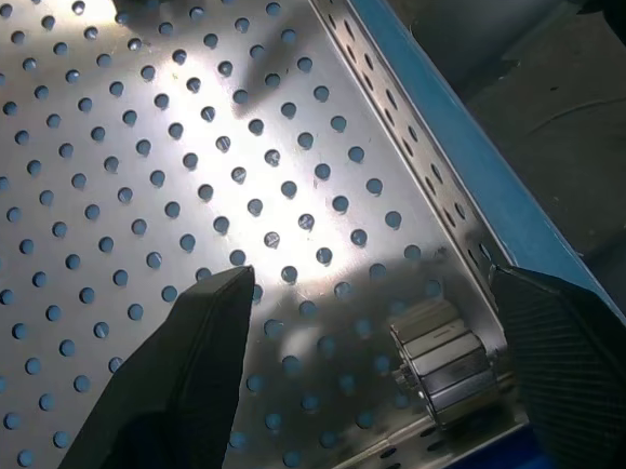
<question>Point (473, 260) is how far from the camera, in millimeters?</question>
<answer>Roughly 152 mm from the viewpoint.</answer>
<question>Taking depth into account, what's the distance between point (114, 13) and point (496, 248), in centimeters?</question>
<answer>Close to 18.5 cm.</answer>
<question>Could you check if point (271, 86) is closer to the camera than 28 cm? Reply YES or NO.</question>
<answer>YES</answer>
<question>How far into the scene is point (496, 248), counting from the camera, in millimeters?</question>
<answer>About 133 mm from the camera.</answer>
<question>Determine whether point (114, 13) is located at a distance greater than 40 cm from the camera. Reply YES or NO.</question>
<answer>NO</answer>
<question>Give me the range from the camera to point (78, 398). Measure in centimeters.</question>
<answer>It's 16.5 cm away.</answer>
